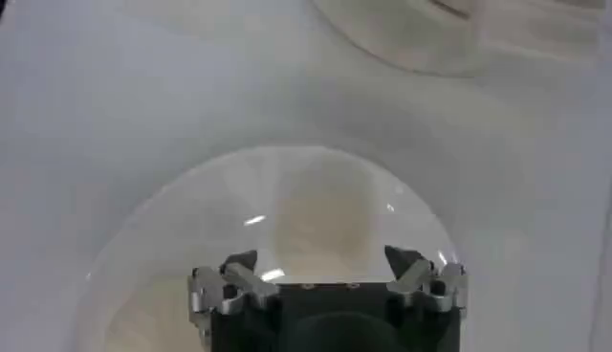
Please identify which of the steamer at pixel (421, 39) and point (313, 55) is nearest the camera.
That's the steamer at pixel (421, 39).
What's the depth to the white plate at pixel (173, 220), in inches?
Around 8.9 in.
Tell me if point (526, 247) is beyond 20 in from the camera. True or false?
False
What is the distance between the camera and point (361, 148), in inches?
10.9 in or so.
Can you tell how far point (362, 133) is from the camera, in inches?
The camera is 11.0 in from point (362, 133).
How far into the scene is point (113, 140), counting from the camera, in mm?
The camera is 234 mm from point (113, 140).
